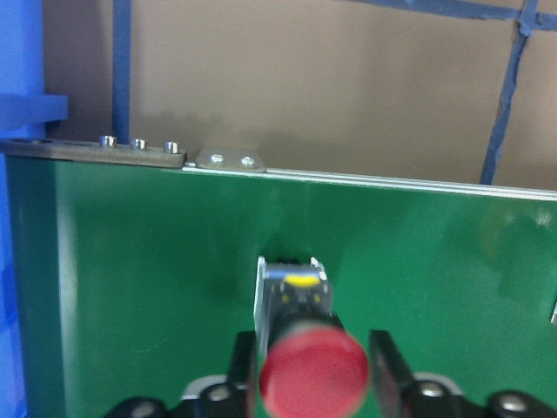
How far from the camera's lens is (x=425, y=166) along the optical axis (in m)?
0.273

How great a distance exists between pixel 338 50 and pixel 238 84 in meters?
0.065

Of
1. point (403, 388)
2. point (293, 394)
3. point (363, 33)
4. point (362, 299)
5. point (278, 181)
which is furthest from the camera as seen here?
point (363, 33)

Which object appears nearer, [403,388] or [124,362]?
[403,388]

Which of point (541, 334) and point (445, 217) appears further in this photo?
point (541, 334)

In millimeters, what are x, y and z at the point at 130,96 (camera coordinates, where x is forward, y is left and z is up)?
(240, 90, 68)

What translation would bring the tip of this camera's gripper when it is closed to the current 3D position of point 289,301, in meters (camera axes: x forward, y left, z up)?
(0.012, 0.009, 0.019)

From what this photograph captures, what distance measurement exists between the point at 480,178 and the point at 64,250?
26.0 centimetres

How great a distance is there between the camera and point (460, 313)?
0.223 metres

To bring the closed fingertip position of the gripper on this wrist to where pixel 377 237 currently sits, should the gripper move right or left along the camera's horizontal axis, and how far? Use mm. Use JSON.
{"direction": "right", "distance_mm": 37}

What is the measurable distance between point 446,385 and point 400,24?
210 mm

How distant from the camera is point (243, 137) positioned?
0.832ft

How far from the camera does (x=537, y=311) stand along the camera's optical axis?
9.03 inches

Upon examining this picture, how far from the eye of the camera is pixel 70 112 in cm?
23.8

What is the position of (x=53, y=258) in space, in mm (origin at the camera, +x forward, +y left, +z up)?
(187, 105, -22)

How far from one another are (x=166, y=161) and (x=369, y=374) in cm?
12.5

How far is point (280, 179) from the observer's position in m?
0.192

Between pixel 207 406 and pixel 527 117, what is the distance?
0.273 metres

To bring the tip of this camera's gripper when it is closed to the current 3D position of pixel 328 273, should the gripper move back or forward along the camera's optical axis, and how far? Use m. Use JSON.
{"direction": "forward", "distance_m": 0.047}

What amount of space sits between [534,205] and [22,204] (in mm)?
251

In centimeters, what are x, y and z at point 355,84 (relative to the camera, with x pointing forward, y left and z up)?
(25.3, -4.7, 7.9)

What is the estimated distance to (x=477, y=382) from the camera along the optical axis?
0.772 ft

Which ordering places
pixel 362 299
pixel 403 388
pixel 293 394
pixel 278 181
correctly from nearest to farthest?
pixel 403 388 < pixel 293 394 < pixel 278 181 < pixel 362 299

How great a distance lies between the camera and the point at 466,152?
0.898ft

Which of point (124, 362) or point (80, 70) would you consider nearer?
point (124, 362)

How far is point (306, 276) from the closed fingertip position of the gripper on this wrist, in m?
0.035

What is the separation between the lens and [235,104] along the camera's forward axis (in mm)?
248
